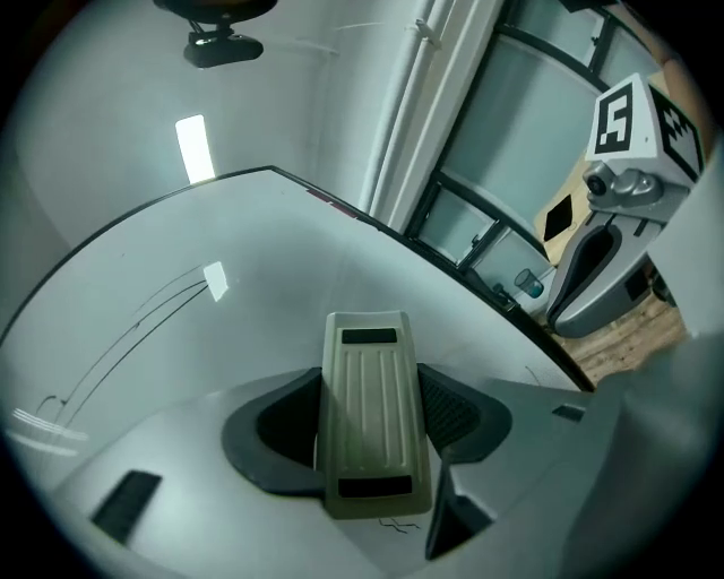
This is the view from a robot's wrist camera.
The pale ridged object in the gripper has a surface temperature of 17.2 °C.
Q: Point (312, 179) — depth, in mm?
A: Around 2262 mm
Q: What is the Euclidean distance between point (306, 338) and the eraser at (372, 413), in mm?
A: Around 81 mm
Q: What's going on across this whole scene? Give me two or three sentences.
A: A wide-angle camera looks down past a gripper that has a pale, grooved object between its jaws, in front of a shiny white surface with a few dark marker lines. At the upper right there is another grey gripper-like device topped by a white block with black-and-white square markers. Behind it are dark-framed glass panels and a patch of wooden floor.
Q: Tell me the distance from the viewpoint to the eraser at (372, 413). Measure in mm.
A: Around 69 mm
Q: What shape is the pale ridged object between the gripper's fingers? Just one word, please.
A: Rectangular
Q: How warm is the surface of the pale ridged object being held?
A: Its surface temperature is 17.2 °C.
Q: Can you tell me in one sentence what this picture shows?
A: A gripper with dark-lined fingers is holding a pale, ridged rectangular object over a glossy white surface.
